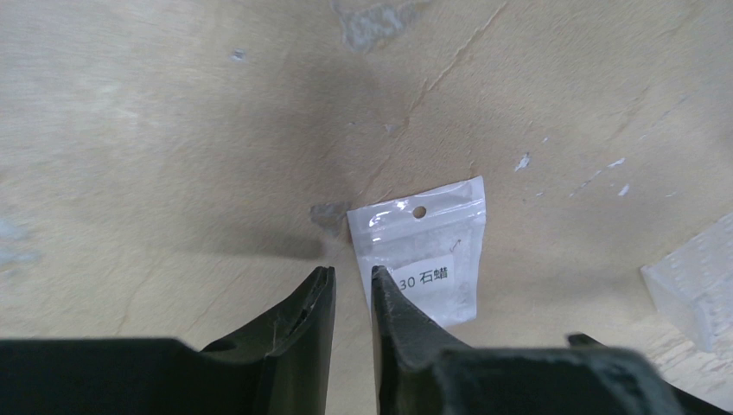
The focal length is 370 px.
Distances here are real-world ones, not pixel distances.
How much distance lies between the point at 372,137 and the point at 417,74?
2.6 cm

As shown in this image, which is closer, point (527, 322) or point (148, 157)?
point (148, 157)

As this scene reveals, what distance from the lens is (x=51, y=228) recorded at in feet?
0.390

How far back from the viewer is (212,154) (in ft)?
0.394

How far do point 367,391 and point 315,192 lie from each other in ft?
0.487

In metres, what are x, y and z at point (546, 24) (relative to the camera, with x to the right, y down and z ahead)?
(0.060, -0.064, 0.127)

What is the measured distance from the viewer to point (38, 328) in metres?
0.138

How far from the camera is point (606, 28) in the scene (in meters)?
0.134

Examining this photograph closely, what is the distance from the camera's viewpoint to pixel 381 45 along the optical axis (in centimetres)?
11.6

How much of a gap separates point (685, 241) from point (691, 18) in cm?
15.1

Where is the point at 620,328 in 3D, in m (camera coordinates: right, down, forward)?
(0.188, 0.089, 0.278)

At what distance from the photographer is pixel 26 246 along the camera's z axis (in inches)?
4.73

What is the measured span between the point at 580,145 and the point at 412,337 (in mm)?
131

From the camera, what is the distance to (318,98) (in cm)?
11.9

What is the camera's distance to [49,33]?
0.092m

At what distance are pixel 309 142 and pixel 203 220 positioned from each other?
0.156 ft

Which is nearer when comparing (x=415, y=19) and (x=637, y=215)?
(x=415, y=19)

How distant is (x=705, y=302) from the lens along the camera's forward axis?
0.285m

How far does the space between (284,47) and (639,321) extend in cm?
31.6

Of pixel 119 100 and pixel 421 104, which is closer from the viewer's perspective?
pixel 119 100

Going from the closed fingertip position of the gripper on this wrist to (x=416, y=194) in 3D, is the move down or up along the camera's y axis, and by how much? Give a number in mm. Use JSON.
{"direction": "up", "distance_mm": 32}

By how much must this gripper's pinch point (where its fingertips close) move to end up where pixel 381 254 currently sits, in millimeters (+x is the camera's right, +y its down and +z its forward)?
(12, -6, 17)

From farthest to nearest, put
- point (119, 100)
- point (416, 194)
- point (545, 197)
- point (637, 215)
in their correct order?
point (637, 215) > point (545, 197) > point (416, 194) > point (119, 100)

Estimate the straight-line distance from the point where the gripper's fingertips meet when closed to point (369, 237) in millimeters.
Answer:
18

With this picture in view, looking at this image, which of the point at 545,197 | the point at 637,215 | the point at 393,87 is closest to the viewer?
the point at 393,87

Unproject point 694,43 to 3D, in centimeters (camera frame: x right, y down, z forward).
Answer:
(13.0, -6.8, 14.9)

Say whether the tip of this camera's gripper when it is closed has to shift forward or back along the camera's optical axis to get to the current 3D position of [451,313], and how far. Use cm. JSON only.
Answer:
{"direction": "forward", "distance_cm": 5.7}
